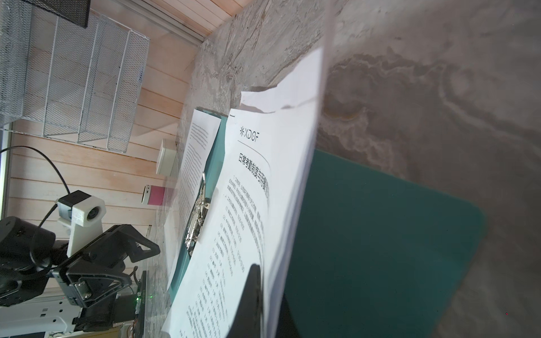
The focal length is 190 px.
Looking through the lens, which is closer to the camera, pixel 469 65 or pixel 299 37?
pixel 469 65

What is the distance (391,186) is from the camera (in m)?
0.09

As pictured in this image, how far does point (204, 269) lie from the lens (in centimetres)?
21.3

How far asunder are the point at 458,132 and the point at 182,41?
0.79 metres

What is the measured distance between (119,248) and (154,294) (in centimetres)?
19.4

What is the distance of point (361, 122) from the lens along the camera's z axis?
0.344 ft

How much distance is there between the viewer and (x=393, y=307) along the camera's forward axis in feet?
0.26

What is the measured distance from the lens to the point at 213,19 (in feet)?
1.54

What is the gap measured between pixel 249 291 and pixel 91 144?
79.2 centimetres

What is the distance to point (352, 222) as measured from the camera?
9.8 cm

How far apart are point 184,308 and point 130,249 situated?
6.20 inches

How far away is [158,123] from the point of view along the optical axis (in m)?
0.69

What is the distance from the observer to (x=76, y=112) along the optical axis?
1.789 ft

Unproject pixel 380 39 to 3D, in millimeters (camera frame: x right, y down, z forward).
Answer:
(59, -65, 105)

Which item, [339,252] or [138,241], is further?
[138,241]

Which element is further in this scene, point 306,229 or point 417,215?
point 306,229

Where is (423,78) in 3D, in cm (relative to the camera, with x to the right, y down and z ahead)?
(6.6, -3.7, 8.6)
